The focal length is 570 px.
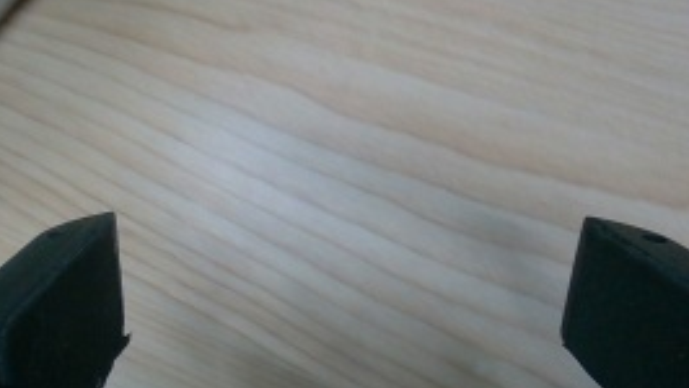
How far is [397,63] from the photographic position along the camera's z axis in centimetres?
16.5

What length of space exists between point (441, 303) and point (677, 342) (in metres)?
0.060

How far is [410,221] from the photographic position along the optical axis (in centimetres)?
14.1

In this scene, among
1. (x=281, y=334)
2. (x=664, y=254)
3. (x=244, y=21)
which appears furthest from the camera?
(x=244, y=21)

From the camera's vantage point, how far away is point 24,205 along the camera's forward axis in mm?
147

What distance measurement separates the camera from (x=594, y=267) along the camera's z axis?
0.090 meters

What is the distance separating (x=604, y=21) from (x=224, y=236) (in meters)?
0.122

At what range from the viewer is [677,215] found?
139 mm

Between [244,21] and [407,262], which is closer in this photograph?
[407,262]

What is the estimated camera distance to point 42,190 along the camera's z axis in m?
0.149

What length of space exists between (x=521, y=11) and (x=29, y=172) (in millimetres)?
149

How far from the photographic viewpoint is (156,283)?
135 mm

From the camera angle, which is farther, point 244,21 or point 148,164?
point 244,21

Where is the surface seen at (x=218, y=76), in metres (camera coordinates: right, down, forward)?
(-0.037, -0.035, 0.165)

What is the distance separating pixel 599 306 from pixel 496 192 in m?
0.058

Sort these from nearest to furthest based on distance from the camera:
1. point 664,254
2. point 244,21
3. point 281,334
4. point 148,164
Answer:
1. point 664,254
2. point 281,334
3. point 148,164
4. point 244,21

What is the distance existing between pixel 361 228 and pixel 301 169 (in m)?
0.023

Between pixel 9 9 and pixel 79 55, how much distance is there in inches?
1.32

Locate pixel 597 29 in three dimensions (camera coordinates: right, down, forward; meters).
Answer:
(0.070, -0.046, 0.167)

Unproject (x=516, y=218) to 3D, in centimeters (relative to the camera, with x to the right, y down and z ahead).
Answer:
(4.1, 0.6, 14.0)

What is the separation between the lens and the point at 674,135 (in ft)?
0.491

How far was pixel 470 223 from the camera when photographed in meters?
0.140

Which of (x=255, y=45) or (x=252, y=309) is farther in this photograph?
(x=255, y=45)
